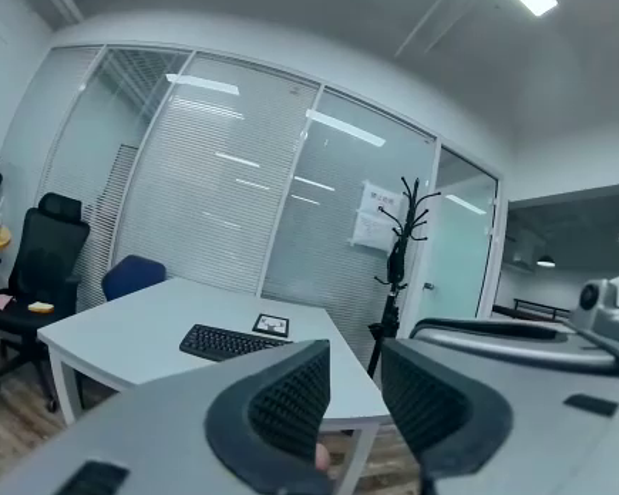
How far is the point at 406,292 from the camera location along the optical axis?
4.968 ft

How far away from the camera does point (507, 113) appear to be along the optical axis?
1.589 m

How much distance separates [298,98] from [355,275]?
1378 mm

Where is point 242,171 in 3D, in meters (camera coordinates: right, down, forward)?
(-0.458, -0.499, 1.382)

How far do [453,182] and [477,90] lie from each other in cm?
126.2

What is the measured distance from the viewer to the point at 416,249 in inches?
61.06

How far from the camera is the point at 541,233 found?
304.3cm

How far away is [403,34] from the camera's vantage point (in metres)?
1.425

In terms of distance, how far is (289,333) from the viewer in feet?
3.081

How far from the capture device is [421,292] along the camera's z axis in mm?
1602

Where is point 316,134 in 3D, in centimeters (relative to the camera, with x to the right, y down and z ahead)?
(3.1, -81.5, 142.6)

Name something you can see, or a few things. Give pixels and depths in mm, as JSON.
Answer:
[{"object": "keyboard", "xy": [231, 343], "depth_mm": 699}, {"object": "coat rack", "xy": [404, 236], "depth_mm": 1213}]

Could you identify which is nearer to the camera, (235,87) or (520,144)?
(235,87)

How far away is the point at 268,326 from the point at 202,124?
1.386 meters

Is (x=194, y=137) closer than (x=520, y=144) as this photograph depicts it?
Yes

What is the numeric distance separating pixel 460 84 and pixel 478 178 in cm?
106.0

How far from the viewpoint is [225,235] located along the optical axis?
4.545ft
